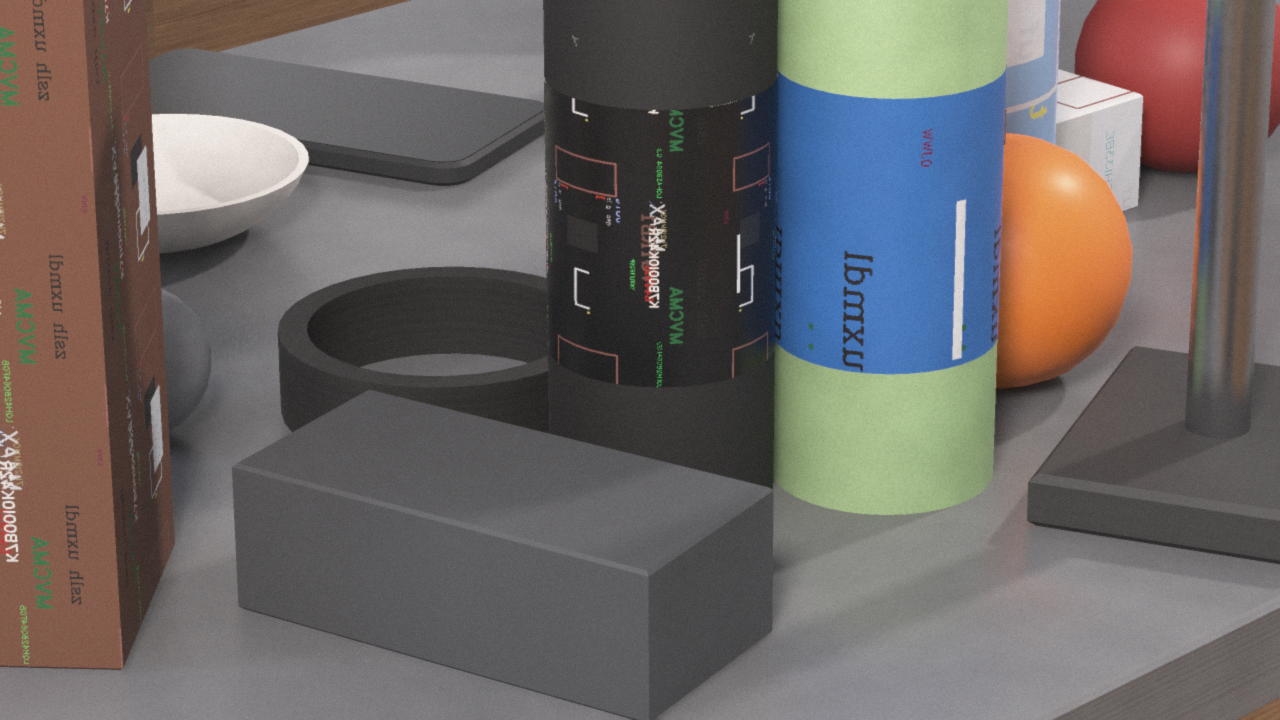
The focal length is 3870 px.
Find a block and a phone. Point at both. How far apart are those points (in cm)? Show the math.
Block: at (506, 552), depth ≈ 91.5 cm
Phone: at (352, 114), depth ≈ 130.5 cm
Offset in the image plane ≈ 14.4 cm
Depth offset = 130.5 - 91.5 = 39.0 cm
Distance = sqrt(offset in the image plane^2 + depth offset^2) = sqrt(14.4^2 + 39.0^2) = 41.6 cm
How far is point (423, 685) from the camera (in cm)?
92.9
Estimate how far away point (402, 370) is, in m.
1.115
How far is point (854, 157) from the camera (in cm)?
98.4
